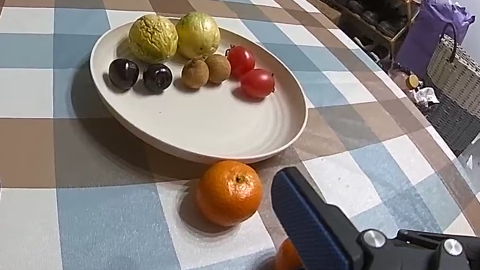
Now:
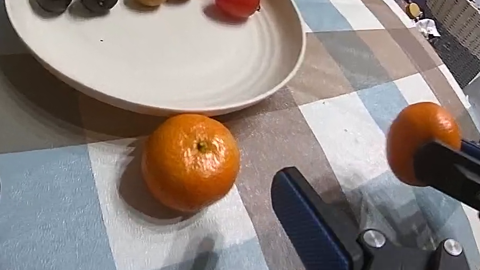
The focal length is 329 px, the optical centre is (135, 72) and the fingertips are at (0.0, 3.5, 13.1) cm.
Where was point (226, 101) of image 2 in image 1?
[252, 155]
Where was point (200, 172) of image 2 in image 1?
[239, 195]
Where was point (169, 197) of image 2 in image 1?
[217, 215]
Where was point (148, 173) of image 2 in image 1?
[201, 200]
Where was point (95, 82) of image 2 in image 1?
[159, 136]
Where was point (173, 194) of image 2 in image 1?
[220, 211]
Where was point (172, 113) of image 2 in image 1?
[217, 160]
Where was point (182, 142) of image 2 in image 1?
[226, 176]
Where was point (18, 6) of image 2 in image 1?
[99, 82]
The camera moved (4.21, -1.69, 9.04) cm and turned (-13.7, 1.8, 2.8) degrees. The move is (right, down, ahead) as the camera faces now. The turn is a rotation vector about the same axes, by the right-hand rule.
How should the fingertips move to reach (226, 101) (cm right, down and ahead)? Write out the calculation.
Same point in image 1: (252, 155)
Lens distortion: too large to triangulate
Depth by eye ≈ 22.7 cm
Right of the camera ≈ 6.5 cm
Down from the camera ≈ 2.1 cm
From the fingertips = (right, down, depth) - fingertips = (6.5, 2.1, 22.7) - (0.0, 3.5, 13.1) = (6.5, -1.4, 9.6) cm
Between the fingers? no
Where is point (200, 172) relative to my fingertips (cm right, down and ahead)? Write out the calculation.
Same point in image 1: (239, 195)
Lens distortion: too large to triangulate
Depth by eye ≈ 15.6 cm
Right of the camera ≈ 3.3 cm
Down from the camera ≈ 5.0 cm
From the fingertips = (right, down, depth) - fingertips = (3.3, 5.0, 15.6) - (0.0, 3.5, 13.1) = (3.3, 1.5, 2.5) cm
Between the fingers? no
